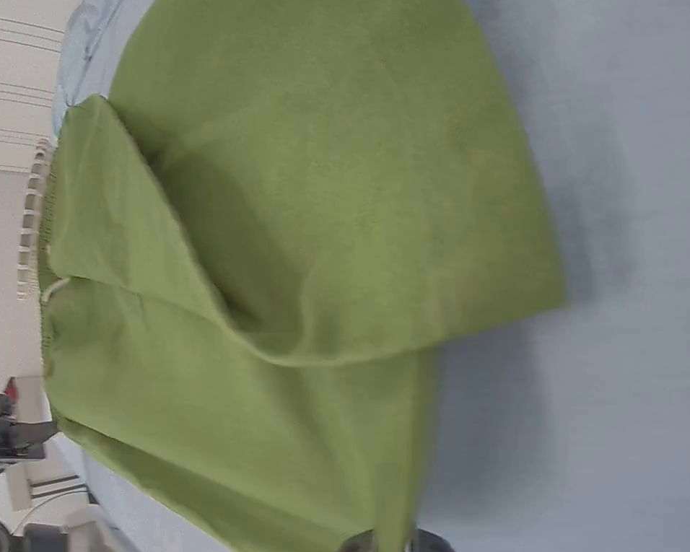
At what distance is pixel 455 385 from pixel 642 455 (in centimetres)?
4.5

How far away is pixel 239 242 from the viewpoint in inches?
5.07

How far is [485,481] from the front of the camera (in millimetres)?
76

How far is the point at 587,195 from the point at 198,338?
0.141 metres

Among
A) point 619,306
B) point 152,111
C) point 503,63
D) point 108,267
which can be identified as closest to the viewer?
point 619,306

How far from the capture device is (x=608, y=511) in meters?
0.056

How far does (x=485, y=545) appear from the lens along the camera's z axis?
0.243 feet

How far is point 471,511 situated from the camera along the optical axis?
78 millimetres

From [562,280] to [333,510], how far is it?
0.092 metres

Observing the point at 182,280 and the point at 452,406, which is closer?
the point at 452,406

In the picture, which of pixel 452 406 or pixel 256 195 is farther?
pixel 256 195

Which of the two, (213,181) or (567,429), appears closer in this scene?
(567,429)

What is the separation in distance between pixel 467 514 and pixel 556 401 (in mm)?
38

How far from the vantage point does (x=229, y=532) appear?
13.0 cm

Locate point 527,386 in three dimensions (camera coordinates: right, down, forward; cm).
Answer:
(4.0, 2.3, 7.3)

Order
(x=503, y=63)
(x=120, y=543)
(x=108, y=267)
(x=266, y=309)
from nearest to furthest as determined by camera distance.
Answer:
(x=503, y=63), (x=266, y=309), (x=108, y=267), (x=120, y=543)

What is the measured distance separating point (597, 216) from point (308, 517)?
11.9 cm

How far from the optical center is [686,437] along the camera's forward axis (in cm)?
4.9

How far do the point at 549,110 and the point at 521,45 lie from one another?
0.069 feet

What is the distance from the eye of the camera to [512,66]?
83 millimetres

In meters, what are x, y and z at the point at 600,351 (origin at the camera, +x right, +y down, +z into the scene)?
(0.051, 0.013, 0.063)

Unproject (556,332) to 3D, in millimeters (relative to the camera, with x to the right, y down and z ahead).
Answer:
(44, 11, 70)

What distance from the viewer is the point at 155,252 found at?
16.0cm
